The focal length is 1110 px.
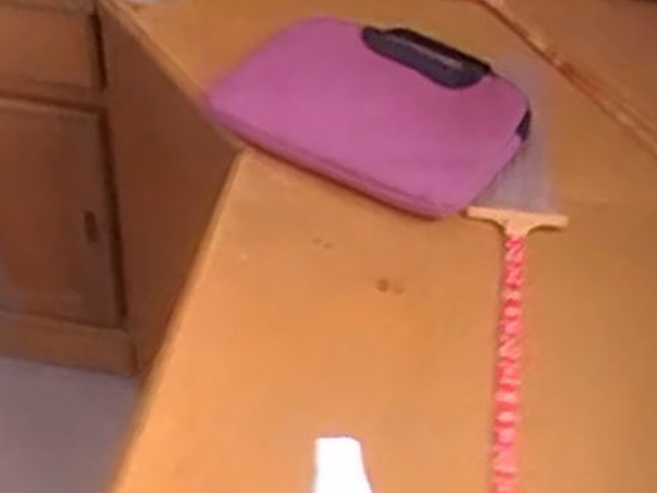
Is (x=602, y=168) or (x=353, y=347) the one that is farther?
(x=602, y=168)

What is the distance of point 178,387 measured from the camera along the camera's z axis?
32.66 inches

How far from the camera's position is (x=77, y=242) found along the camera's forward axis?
4.884 feet

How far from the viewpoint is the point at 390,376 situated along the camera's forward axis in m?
0.853

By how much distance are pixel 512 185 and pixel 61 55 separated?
0.571m

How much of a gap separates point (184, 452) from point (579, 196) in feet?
1.580

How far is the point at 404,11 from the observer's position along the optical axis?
132.7 centimetres

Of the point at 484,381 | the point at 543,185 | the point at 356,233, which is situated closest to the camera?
the point at 484,381

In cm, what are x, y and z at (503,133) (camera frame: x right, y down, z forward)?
(16.2, -10.4, 103.1)

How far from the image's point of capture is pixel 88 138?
4.450 ft

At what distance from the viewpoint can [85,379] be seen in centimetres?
159.7

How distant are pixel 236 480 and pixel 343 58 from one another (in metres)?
0.498

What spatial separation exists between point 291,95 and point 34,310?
0.705m

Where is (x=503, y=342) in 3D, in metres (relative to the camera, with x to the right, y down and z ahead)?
(0.140, 0.077, 0.879)

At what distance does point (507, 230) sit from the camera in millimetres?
990

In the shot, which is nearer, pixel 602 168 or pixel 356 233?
pixel 356 233

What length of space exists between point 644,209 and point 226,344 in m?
0.436

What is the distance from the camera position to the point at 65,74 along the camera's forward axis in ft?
4.352

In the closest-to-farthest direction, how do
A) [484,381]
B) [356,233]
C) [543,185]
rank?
[484,381] < [356,233] < [543,185]

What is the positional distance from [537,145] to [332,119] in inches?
8.19

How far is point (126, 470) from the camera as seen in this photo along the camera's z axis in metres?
0.789

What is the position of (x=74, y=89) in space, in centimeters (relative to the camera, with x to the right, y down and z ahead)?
(-29.8, -18.4, 132.8)
